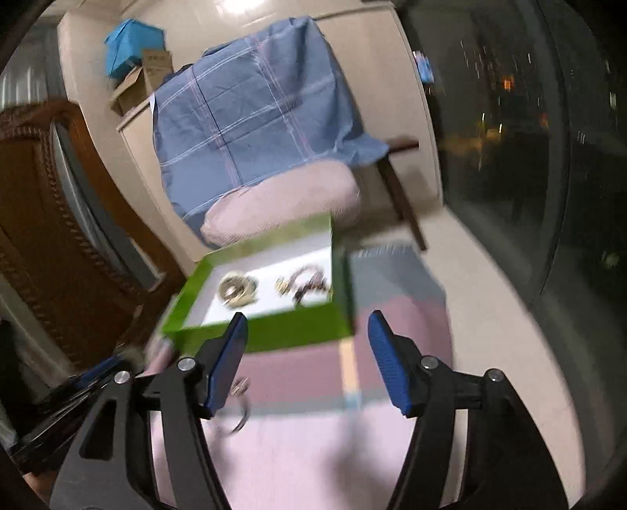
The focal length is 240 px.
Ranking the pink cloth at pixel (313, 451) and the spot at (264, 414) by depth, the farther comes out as the spot at (264, 414).
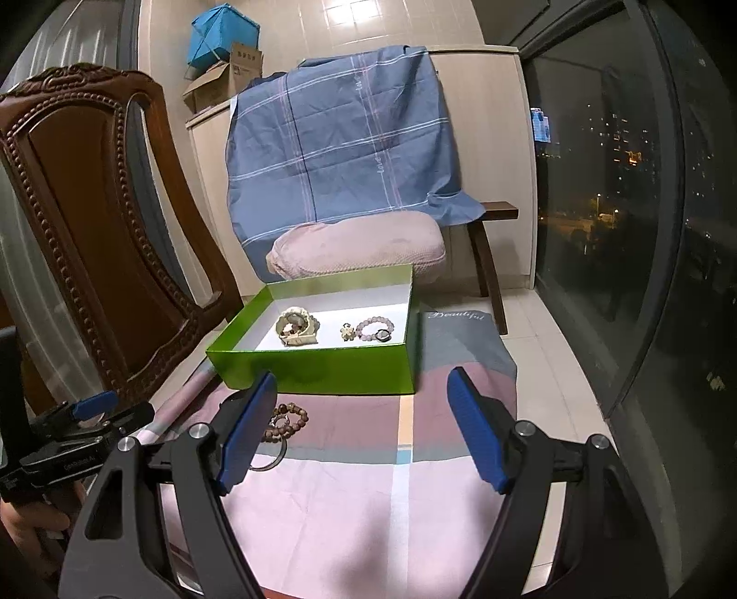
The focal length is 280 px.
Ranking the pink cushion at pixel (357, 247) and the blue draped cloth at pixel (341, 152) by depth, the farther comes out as the blue draped cloth.
